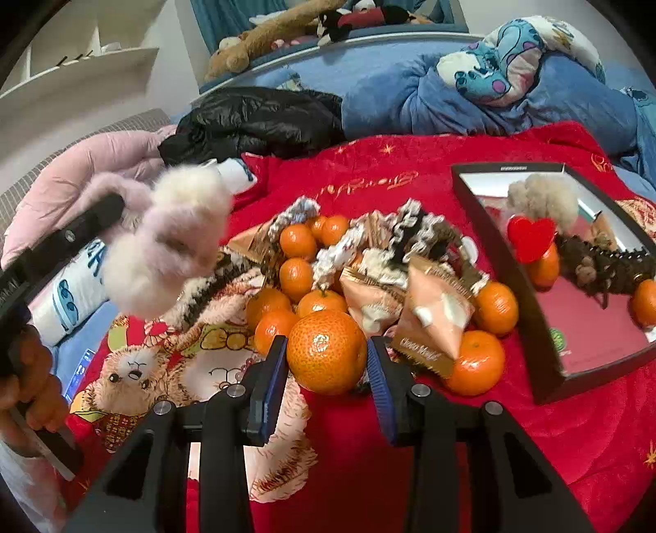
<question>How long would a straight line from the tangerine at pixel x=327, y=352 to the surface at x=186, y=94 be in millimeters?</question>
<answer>1680 millimeters</answer>
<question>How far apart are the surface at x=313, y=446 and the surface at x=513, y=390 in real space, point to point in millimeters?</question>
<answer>126 millimeters</answer>
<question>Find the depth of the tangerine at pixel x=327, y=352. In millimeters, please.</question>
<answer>102 millimeters</answer>
